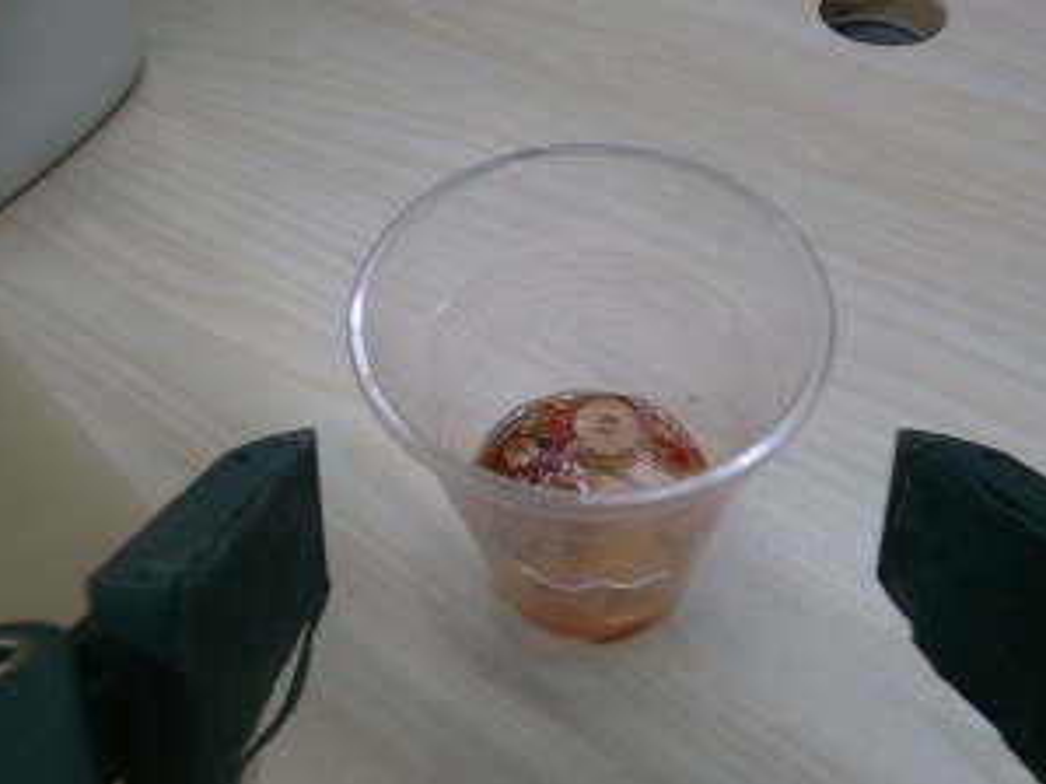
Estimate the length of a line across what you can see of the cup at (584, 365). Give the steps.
True size: about 6.9 cm
Edge pixels: (388, 229), (748, 478)
Size in the image = sqrt((748 - 388)^2 + (478 - 229)^2) = 438 px
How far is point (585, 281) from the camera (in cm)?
15.5
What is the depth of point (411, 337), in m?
0.133
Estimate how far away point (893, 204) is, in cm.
24.9
